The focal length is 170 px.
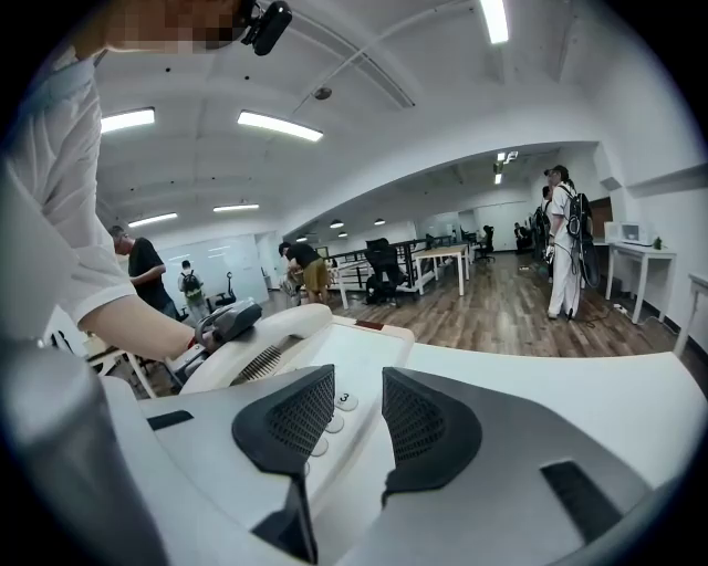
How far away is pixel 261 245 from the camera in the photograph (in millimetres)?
4972

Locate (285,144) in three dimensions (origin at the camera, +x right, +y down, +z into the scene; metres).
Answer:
(-1.425, -2.871, 2.685)

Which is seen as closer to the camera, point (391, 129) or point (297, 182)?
point (391, 129)

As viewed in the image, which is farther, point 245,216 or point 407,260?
point 245,216

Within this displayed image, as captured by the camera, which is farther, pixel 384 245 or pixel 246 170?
pixel 246 170

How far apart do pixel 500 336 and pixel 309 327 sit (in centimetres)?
175.4

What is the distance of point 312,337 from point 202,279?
5.468 metres

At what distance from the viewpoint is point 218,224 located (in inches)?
152.47

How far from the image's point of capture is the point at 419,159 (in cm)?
218.1

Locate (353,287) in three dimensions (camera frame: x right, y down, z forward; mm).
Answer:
(-48, 94, 3886)

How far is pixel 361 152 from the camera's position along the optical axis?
107.90 inches

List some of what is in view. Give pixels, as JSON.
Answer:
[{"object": "keypad buttons", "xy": [345, 399]}]

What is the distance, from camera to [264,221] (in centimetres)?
476.4

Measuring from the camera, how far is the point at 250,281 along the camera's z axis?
461.9 cm

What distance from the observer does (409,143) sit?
85.70 inches

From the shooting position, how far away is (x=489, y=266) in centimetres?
353.8

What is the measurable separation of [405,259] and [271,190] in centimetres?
453.7

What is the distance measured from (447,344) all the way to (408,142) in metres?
2.994
